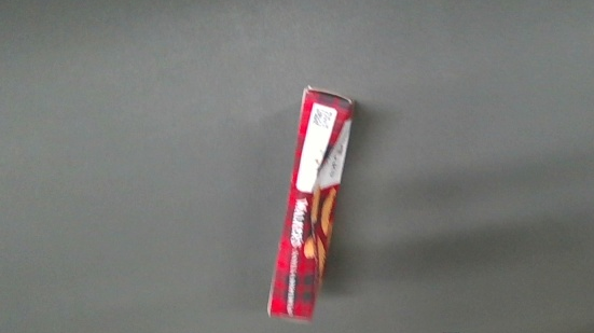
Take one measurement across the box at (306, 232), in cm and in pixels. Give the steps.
Physical size ≈ 20.5 cm
Opposite edges: (292, 318), (329, 93)
Size in pixels = sqrt((329 - 292)^2 + (318 - 93)^2) = 228 px
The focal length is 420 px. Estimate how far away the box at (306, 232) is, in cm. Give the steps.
Depth = focal length * physical size / size in pixels = 420 * 20.5 / 228 = 37.8 cm
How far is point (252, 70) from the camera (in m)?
0.436
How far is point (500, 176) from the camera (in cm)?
45.1
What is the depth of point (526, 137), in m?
0.441
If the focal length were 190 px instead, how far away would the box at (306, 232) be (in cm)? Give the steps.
Depth = focal length * physical size / size in pixels = 190 * 20.5 / 228 = 17.1 cm
